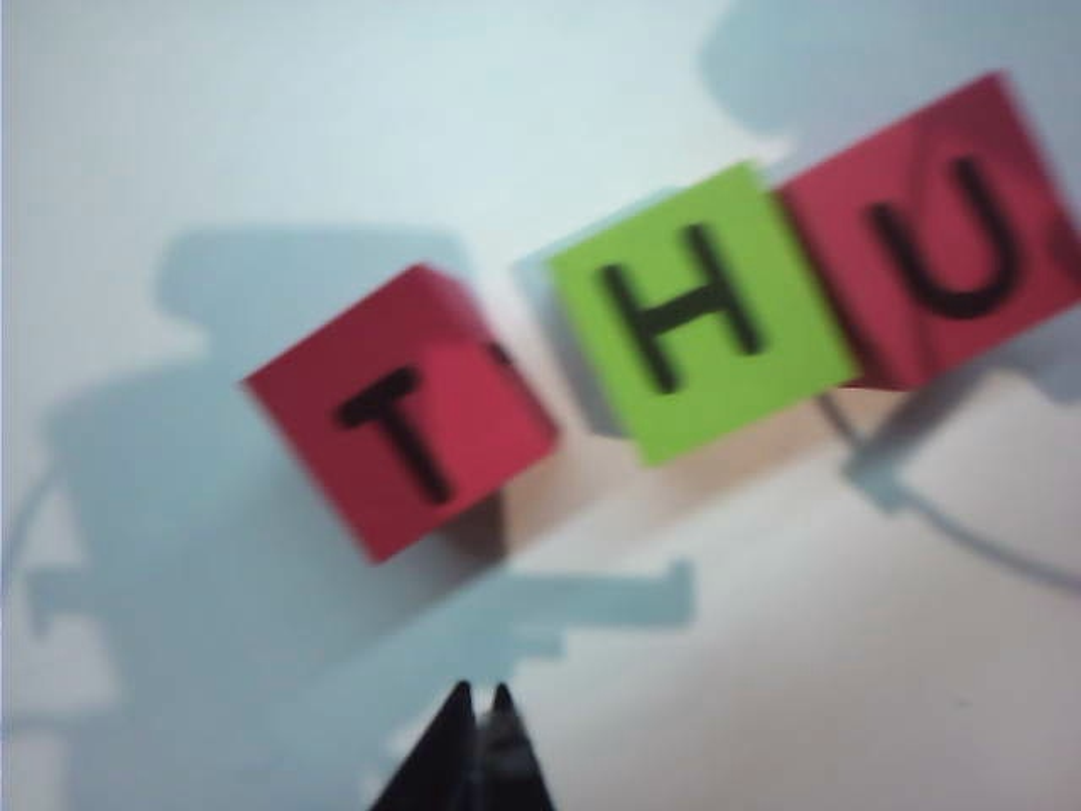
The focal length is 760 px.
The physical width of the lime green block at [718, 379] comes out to 0.05m.
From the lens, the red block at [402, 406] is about 0.17m away.
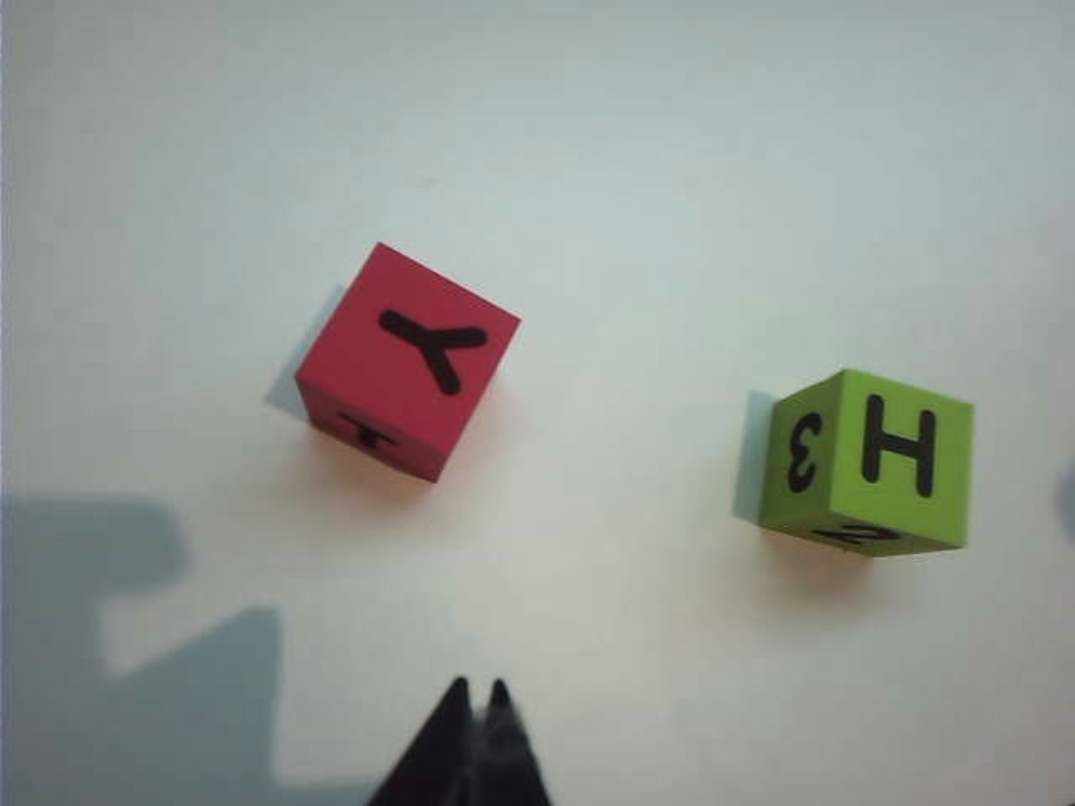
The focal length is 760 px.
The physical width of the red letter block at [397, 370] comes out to 0.05m.
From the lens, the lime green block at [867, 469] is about 0.25m away.
